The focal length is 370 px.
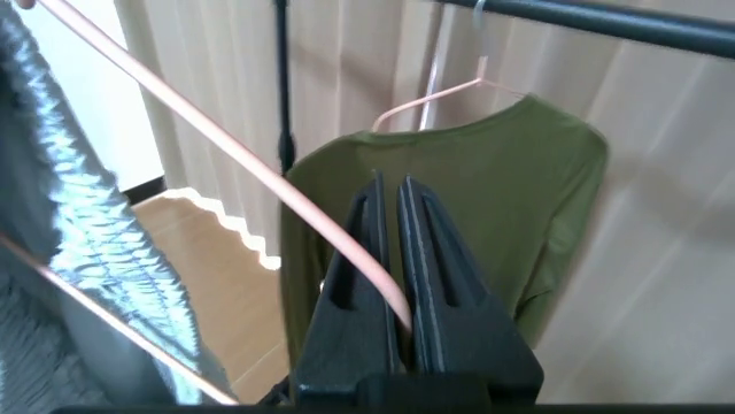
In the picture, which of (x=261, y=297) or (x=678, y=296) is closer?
(x=678, y=296)

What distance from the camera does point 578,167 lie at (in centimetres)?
46.5

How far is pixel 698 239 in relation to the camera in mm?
534

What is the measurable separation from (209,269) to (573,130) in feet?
4.175

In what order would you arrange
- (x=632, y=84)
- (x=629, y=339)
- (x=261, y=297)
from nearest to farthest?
(x=632, y=84)
(x=629, y=339)
(x=261, y=297)

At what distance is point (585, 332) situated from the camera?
0.732 meters

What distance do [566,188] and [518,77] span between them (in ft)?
0.585

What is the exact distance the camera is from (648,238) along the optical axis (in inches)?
22.41

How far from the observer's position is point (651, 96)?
47.0cm

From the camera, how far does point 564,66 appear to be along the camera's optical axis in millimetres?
503

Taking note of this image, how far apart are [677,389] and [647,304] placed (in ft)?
0.712

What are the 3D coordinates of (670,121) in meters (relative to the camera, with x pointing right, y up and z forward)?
(0.391, 0.110, 0.474)

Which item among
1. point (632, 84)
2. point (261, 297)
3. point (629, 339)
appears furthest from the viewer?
point (261, 297)

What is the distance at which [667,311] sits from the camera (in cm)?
61.6

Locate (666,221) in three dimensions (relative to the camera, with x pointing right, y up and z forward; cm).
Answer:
(44.2, -2.0, 54.2)

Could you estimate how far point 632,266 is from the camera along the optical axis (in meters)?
0.607

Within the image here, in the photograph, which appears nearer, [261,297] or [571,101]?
[571,101]

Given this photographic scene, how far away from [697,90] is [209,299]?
1.335m

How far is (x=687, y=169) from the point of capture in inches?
19.41

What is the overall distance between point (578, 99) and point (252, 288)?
1150 mm

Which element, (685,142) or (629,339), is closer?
(685,142)

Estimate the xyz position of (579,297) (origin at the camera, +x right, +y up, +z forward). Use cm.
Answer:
(40.0, -16.7, 69.3)

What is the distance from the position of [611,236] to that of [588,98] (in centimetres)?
23.3
